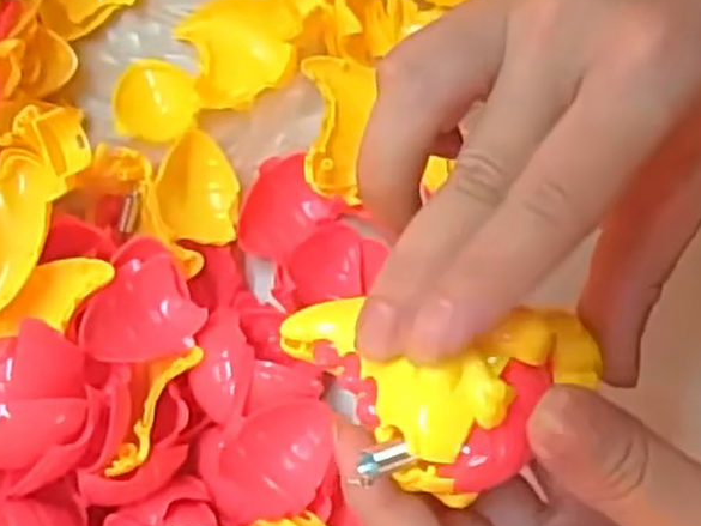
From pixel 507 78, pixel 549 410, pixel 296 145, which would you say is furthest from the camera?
pixel 296 145

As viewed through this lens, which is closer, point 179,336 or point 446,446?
point 446,446

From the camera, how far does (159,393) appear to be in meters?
0.340

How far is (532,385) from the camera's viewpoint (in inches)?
8.60

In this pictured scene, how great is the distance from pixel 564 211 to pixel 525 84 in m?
0.035

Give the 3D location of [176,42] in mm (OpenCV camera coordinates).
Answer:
(-79, -100, 418)

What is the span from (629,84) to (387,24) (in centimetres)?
21.6

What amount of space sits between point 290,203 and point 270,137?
30 mm

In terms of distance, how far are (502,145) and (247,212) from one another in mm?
182

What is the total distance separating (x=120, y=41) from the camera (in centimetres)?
42.0

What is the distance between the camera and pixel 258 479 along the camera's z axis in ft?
1.114

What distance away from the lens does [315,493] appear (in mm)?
341

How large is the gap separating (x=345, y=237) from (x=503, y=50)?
16.8 centimetres

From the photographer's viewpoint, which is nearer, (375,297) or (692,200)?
(375,297)

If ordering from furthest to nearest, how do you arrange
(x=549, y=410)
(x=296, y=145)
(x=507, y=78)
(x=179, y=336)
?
(x=296, y=145) → (x=179, y=336) → (x=507, y=78) → (x=549, y=410)

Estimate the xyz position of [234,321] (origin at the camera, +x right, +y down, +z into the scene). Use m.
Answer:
(-0.045, 0.023, 0.356)

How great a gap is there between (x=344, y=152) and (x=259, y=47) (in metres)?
0.063

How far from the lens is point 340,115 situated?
14.99 inches

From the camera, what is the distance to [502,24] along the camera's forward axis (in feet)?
0.737

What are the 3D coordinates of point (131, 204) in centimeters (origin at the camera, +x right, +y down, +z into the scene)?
(-9.1, -2.4, 37.8)

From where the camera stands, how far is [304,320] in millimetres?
235

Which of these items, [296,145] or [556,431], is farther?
[296,145]

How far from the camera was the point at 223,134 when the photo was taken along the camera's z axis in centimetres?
39.0
